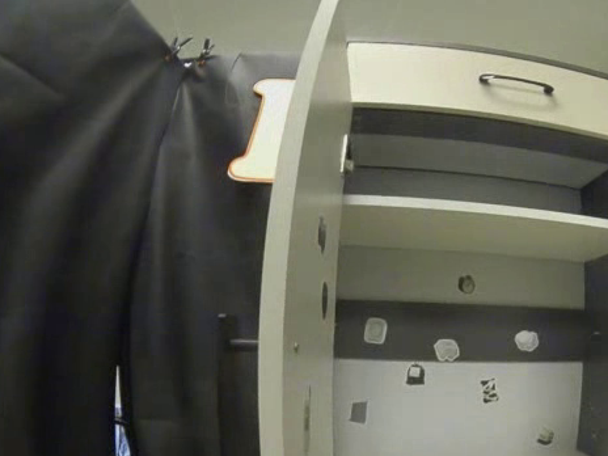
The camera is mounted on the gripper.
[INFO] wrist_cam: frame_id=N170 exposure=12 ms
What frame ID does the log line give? The log line gives the frame ID as N170.
distance camera the surface at (389, 186)
Measure in cm. 79.9
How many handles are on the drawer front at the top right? One handle
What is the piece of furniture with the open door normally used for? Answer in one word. Storage
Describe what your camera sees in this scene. A pale cabinet with an open door stands on the right, with a drawer at the top, a shelf below it and several small patches or stickers on its back panel. Dark sheeting hangs on the left, held up by clips near the top. Part of a white shape with an orange edge shows behind the open door.
